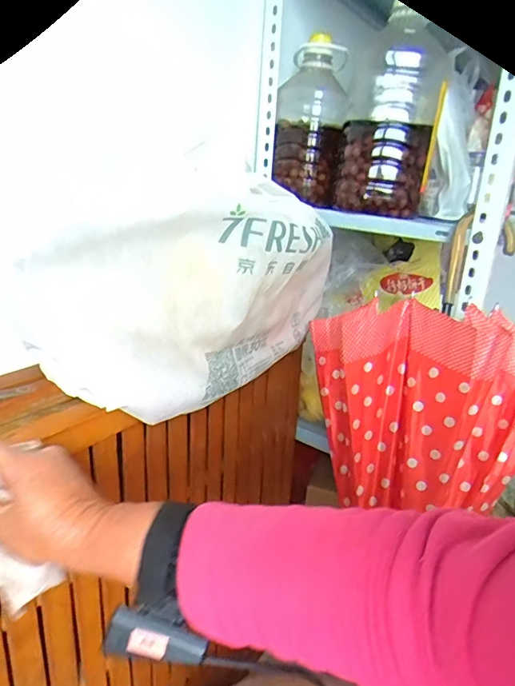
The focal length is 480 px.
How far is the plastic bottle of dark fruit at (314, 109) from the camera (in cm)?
83.0
